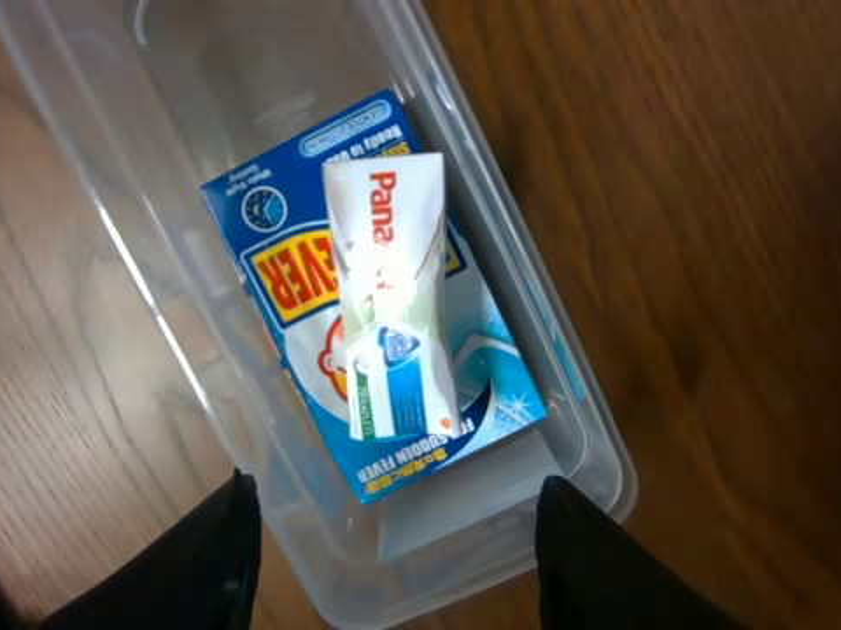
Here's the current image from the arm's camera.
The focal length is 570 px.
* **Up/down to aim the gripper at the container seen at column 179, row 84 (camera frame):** Up
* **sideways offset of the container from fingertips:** Left by 113 millimeters
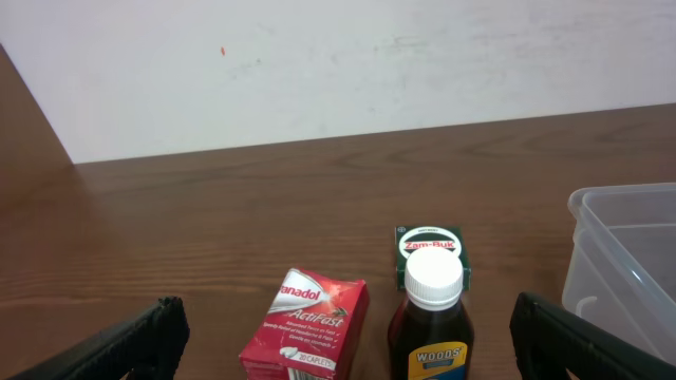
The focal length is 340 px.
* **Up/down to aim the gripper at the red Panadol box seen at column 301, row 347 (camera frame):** Down
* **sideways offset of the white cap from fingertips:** Right by 48 millimeters
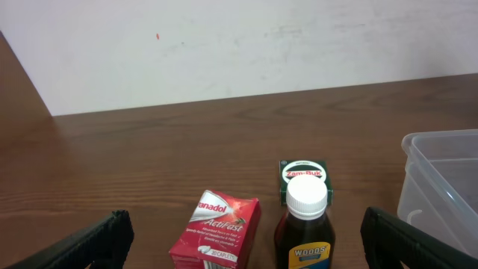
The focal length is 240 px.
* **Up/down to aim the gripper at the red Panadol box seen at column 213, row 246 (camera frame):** Down
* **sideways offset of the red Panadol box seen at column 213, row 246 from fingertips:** Left by 26 millimeters
